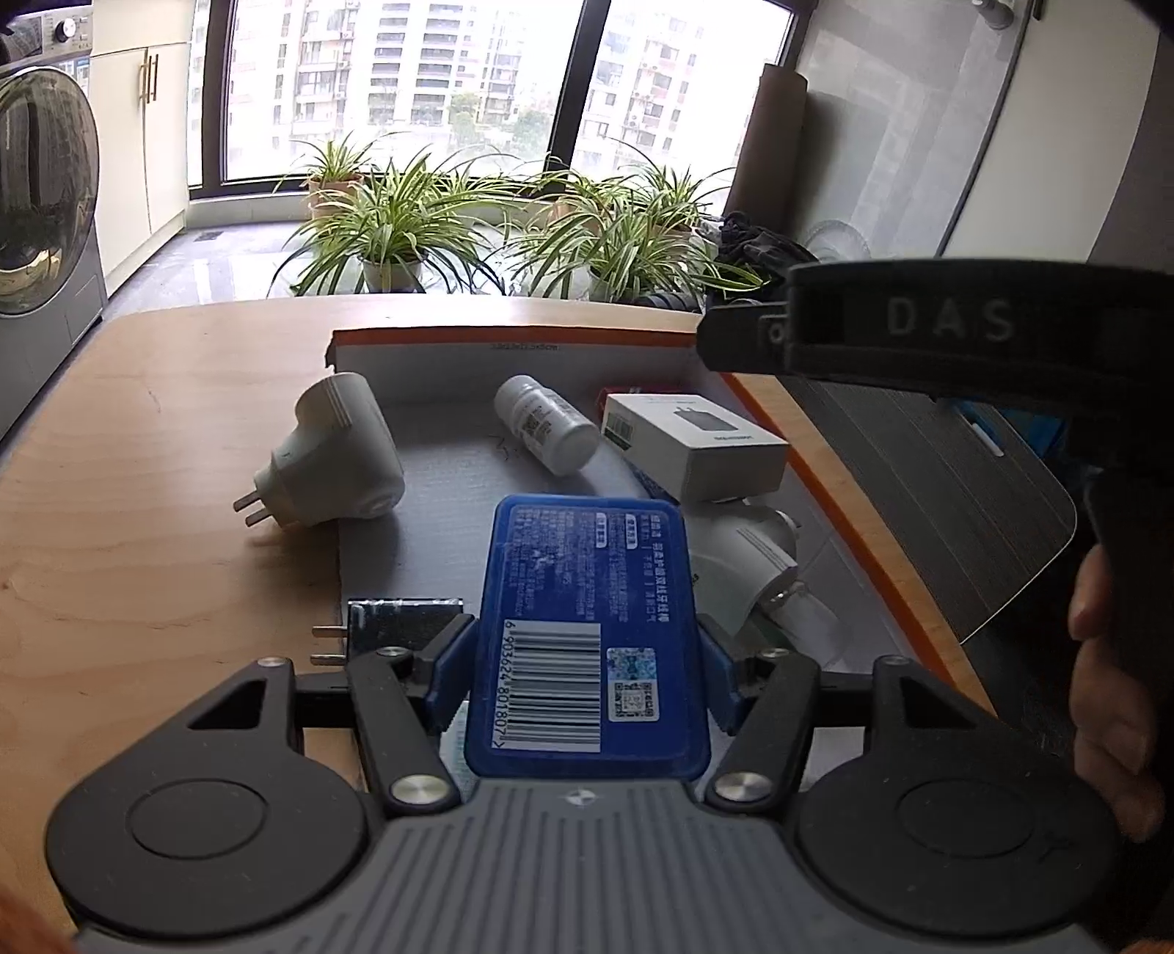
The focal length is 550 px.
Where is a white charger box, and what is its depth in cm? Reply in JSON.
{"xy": [703, 452], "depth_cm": 21.5}
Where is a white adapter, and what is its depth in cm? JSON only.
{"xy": [336, 465], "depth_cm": 21.1}
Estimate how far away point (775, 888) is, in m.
0.043
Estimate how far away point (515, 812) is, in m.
0.056
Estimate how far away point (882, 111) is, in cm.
106.4
